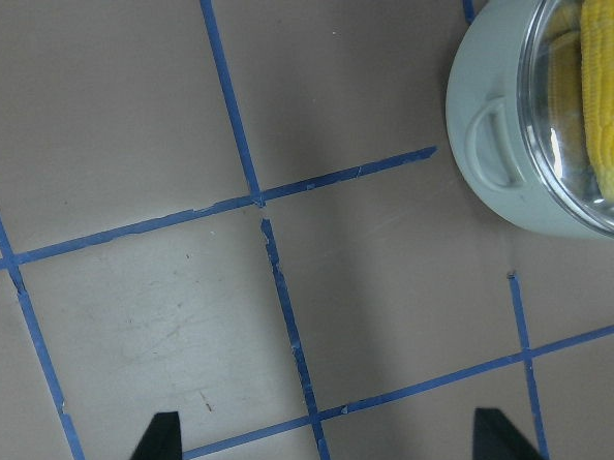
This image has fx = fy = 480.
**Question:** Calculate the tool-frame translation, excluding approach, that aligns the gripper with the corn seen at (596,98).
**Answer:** 25.0 cm right, 15.7 cm up.

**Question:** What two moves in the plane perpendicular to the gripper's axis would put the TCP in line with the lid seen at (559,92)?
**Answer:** 23.9 cm right, 17.0 cm up.

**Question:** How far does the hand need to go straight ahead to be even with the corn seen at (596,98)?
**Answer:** About 26.8 cm.

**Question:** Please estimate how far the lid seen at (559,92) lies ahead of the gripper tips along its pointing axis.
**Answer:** About 30.5 cm.

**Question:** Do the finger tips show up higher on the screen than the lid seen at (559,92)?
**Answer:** No.

